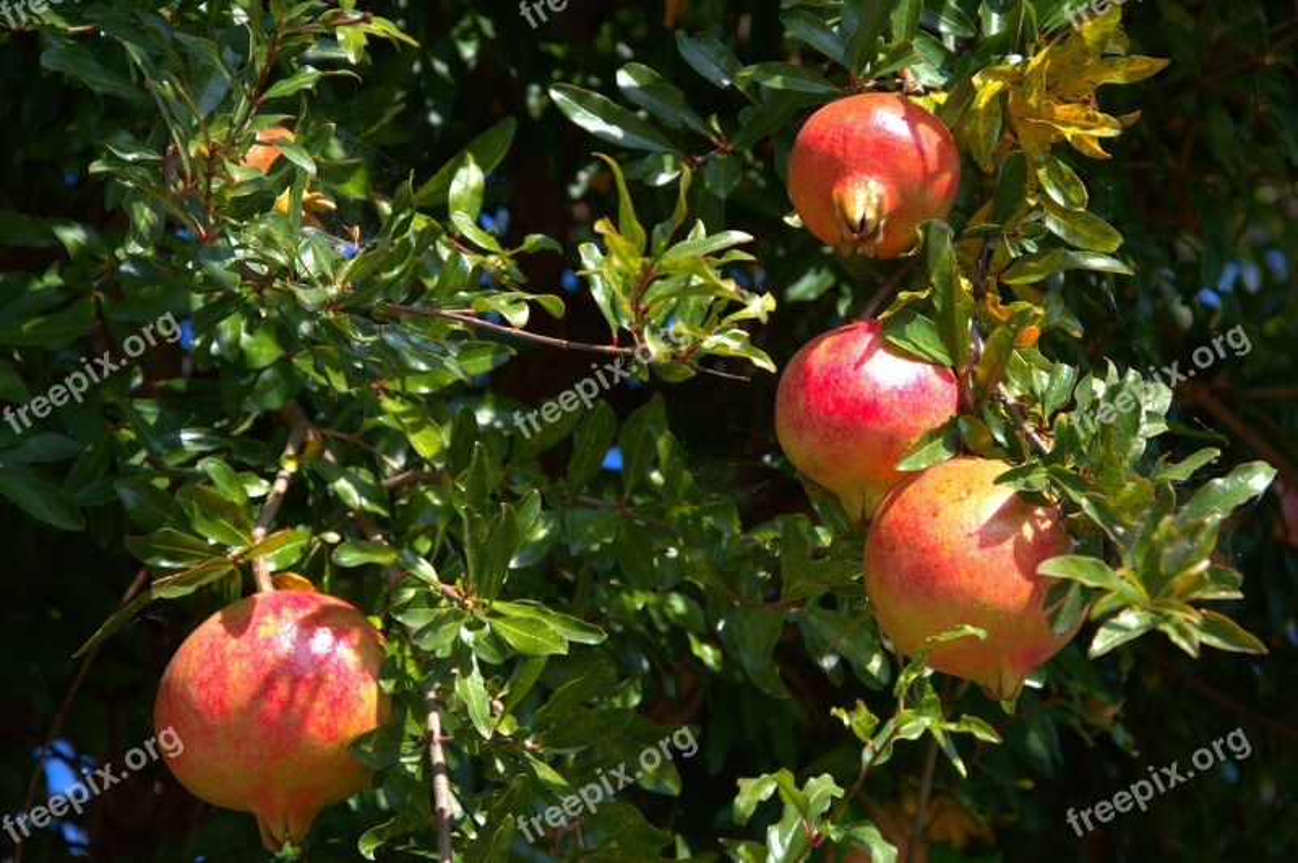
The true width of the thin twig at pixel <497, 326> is 3 mm.
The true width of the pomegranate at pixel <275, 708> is 82 mm.
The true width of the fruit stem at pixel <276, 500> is 7 mm.
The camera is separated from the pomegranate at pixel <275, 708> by 931 mm.
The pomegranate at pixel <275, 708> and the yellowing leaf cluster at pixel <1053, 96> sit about 364 mm from each other.
